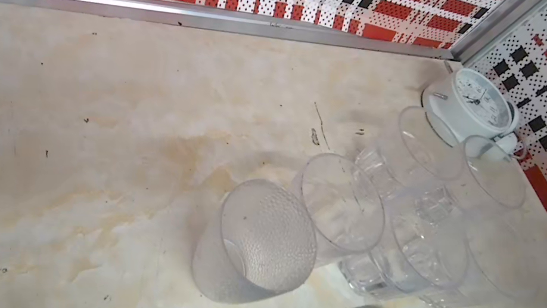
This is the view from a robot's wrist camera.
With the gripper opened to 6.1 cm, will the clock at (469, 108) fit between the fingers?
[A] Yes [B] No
B
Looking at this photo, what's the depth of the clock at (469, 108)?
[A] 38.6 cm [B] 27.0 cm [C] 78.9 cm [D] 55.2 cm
D
